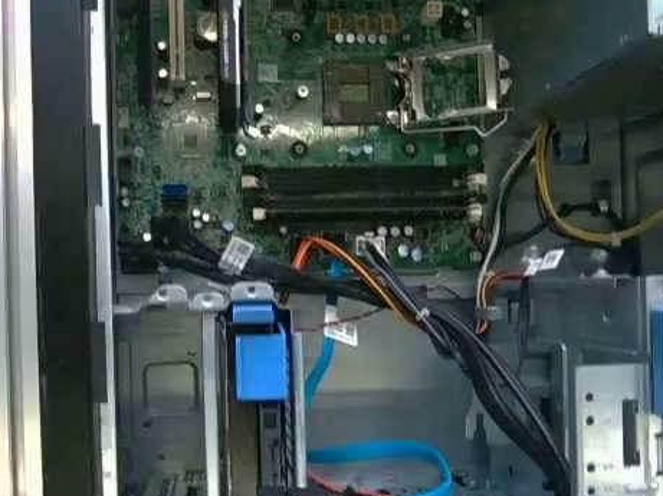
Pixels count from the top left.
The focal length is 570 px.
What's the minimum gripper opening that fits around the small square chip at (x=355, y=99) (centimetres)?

4 cm.

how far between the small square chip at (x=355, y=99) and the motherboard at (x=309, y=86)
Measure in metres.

0.03 m.

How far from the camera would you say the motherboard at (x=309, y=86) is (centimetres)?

38 cm.

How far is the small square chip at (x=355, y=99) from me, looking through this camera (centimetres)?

38 cm.

